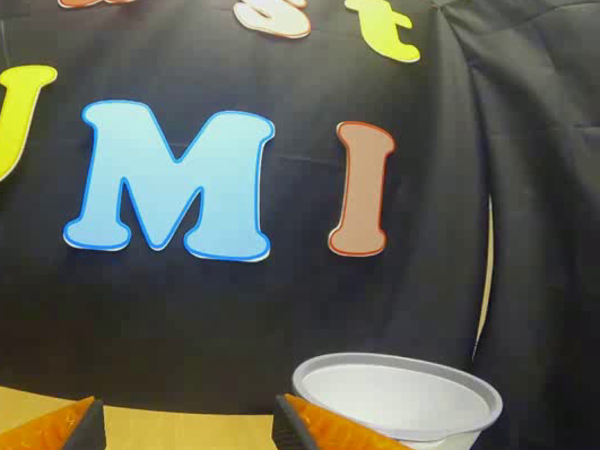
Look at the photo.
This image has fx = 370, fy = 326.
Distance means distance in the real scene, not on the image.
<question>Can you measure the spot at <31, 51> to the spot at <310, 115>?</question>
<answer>Estimated: 51.6 cm.</answer>
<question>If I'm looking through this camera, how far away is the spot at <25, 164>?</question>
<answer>Maybe 43.3 cm.</answer>
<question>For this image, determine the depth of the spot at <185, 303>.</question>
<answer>Depth: 50.8 cm.</answer>
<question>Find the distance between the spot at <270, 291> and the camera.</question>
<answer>Approximately 55.9 cm.</answer>
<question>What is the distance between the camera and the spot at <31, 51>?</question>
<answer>Roughly 43.6 cm.</answer>
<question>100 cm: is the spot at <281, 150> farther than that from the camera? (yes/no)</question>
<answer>no</answer>
